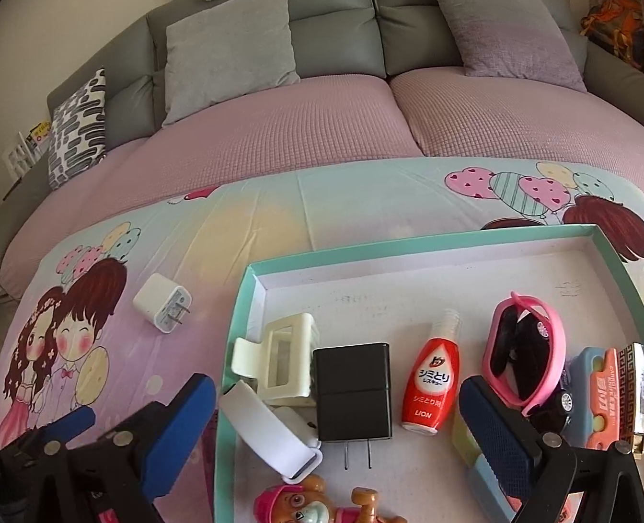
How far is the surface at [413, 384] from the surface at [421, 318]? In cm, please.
5.3 centimeters.

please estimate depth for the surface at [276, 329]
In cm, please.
17.7 centimeters.

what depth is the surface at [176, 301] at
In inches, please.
9.0 inches.

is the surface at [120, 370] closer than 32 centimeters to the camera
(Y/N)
Y.

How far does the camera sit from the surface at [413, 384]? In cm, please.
14.3 centimeters.

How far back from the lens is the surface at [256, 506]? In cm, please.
10.3 centimeters.

